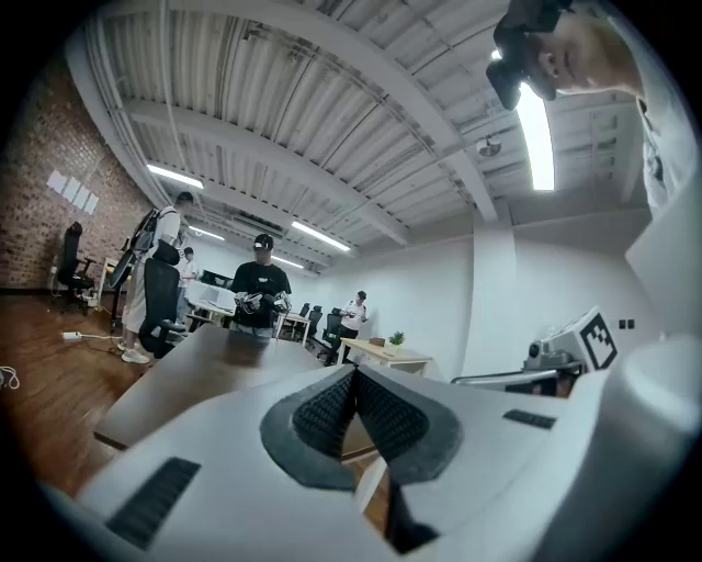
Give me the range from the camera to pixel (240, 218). 3603 mm
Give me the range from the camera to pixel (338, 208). 2999 mm
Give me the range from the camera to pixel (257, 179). 2480 mm
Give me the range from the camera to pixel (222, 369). 517 mm
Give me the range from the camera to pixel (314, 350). 3914 mm
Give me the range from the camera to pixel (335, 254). 5308 mm
